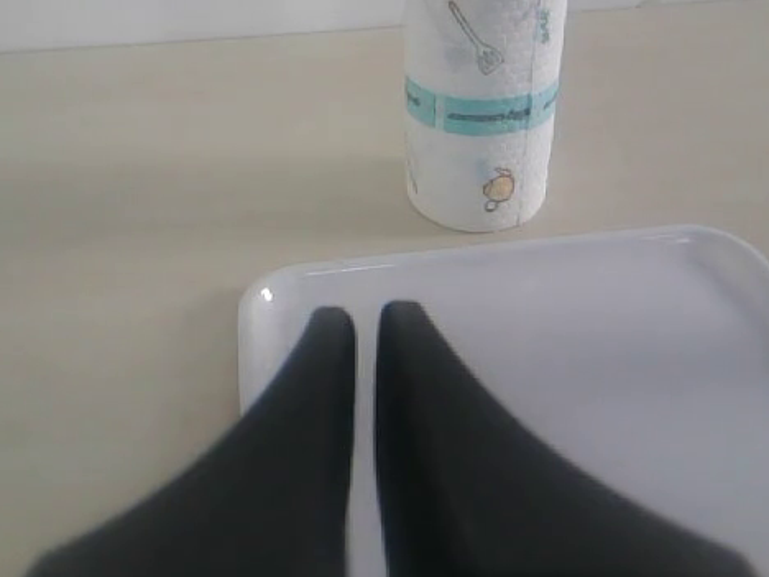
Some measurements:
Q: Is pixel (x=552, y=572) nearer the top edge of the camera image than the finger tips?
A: no
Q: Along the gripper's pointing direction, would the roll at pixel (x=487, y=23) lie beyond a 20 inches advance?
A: no
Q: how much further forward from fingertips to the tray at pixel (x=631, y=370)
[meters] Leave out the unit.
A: 0.204
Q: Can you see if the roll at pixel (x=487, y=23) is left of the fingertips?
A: no
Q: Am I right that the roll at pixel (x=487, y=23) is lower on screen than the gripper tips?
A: no
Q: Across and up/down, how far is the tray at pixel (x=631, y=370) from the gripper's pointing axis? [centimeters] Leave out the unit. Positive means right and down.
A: 11.5, 13.0
